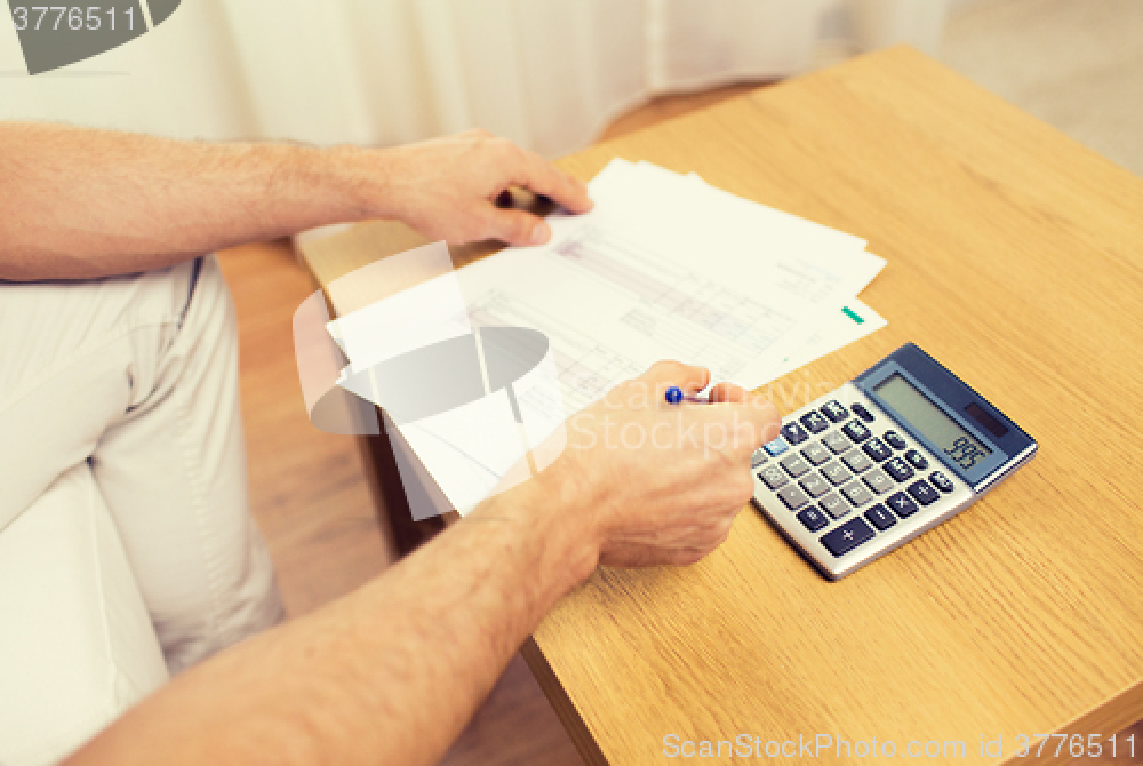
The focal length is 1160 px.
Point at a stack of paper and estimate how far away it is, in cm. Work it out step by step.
Location: (643, 307)
Endpoints: (360, 371), (858, 238)
Span in pixels = √((858 - 360)² + (371 - 238)²) = 515 px
Real span ≈ 29.0 cm
Depth = focal length · real span / span in pixels = 1160 · 29.0 / 515 = 65.3 cm
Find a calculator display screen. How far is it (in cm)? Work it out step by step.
Location: (931, 421)
Endpoints: (881, 383), (979, 460)
Span in pixels = √((979 - 881)² + (460 - 383)²) = 125 px
Real span ≈ 6.0 cm
Depth = focal length · real span / span in pixels = 1160 · 6.0 / 125 = 55.7 cm
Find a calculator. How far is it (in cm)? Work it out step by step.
Location: (883, 463)
Endpoints: (764, 513), (997, 410)
Span in pixels = √((997 - 764)² + (513 - 410)²) = 255 px
Real span ≈ 12.0 cm
Depth = focal length · real span / span in pixels = 1160 · 12.0 / 255 = 54.6 cm
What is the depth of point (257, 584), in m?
0.782
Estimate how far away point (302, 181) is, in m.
0.706
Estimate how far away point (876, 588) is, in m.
0.523
